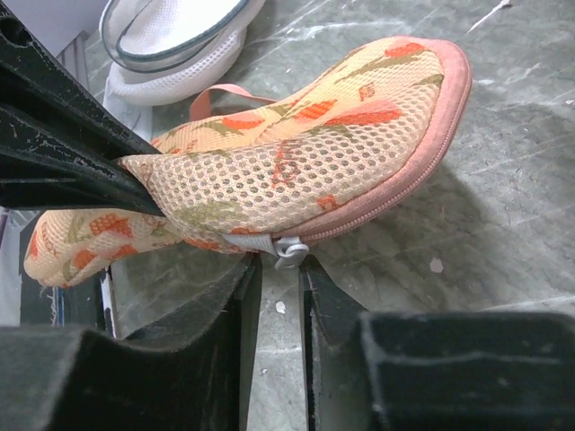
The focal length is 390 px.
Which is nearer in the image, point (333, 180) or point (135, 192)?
point (333, 180)

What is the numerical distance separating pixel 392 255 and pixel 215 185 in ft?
0.412

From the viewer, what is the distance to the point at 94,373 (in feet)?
0.105

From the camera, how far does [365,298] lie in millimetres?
213

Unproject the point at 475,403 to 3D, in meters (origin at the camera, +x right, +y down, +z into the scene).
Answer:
(0.014, 0.014, 0.029)

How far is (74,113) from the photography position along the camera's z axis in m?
0.138

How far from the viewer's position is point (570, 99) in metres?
0.198

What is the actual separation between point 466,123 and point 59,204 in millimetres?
215

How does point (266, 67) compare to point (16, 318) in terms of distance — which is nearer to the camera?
point (266, 67)

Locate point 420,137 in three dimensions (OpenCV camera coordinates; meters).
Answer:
(0.041, -0.024, 0.120)

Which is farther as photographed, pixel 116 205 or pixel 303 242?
pixel 116 205

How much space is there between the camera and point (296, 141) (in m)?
0.125

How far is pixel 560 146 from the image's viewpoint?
0.629 feet

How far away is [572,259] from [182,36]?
0.352 meters

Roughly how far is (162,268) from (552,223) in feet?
0.857

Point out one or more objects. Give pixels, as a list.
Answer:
- white mesh dome bag [176, 36]

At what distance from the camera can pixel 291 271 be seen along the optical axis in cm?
24.5

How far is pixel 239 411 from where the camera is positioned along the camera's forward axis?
8.3cm
